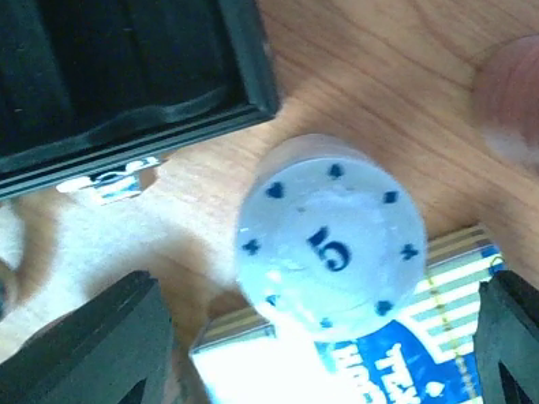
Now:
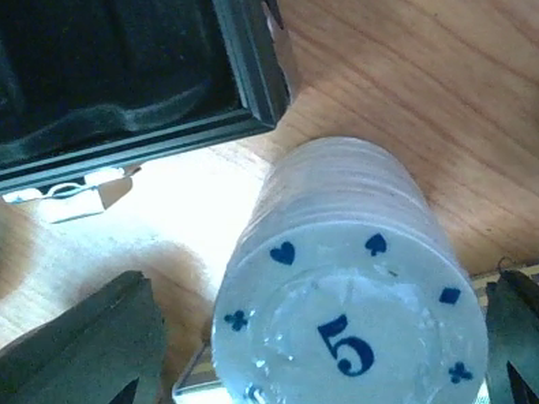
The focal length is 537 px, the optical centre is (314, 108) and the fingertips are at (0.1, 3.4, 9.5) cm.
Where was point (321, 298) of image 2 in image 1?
[306, 217]
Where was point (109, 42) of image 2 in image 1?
[135, 67]
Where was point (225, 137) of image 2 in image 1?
[239, 125]
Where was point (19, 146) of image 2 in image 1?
[85, 138]
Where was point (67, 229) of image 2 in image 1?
[90, 228]
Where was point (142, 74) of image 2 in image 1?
[164, 89]
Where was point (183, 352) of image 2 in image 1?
[192, 330]
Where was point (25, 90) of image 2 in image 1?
[73, 103]
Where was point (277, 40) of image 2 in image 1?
[270, 58]
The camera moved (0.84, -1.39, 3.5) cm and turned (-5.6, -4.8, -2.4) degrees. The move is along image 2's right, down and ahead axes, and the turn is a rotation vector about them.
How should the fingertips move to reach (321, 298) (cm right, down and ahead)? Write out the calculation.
Match in image 1: (306, 217)
Lens distortion: small
Corrected for the turn = (306, 217) rotated by (5.6, 4.8, 2.4) degrees = (347, 164)
Disparity in y = 164 - 298 = -134 px
Pixels from centre = 164 - 108 = 56 px
Depth = (focal length · move down - pixels from centre · move ahead) / disparity = (537 · (-1.39) - 56 · 3.5) / (-134) = (-746.43 - 196) / (-134) = -942.43 / (-134) = 7.0 cm
Right of the camera = (x - centre x) · depth / focal length = (321 - 314) · 7.0 / 537 = 0.1 cm
Down from the camera = (y - centre y) · depth / focal length = (298 - 108) · 7.0 / 537 = 2.5 cm
From the fingertips = (right, down, depth) - fingertips = (0.1, 2.5, 7.0) - (0.1, 3.4, 9.5) = (0.0, -0.9, -2.5) cm
Between the fingers? no
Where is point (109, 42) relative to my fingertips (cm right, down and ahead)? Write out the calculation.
Match in image 1: (135, 67)
Lens distortion: small
Corrected for the turn = (135, 67) rotated by (5.6, 4.8, 2.4) degrees = (185, 9)
Disparity in x = 185 - 109 = 76 px
Pixels from centre = 185 - 314 = -129 px
Depth = (focal length · move right - pixels from centre · move ahead) / disparity = (537 · 0.84 - (-129) · 3.5) / 76 = (451.08 - (-451.5)) / 76 = 902.58 / 76 = 11.9 cm
Right of the camera = (x - centre x) · depth / focal length = (109 - 314) · 11.9 / 537 = -4.5 cm
Down from the camera = (y - centre y) · depth / focal length = (42 - 108) · 11.9 / 537 = -1.5 cm
From the fingertips = (right, down, depth) - fingertips = (-4.5, -1.5, 11.9) - (0.1, 3.4, 9.5) = (-4.6, -4.9, 2.4) cm
Between the fingers? no
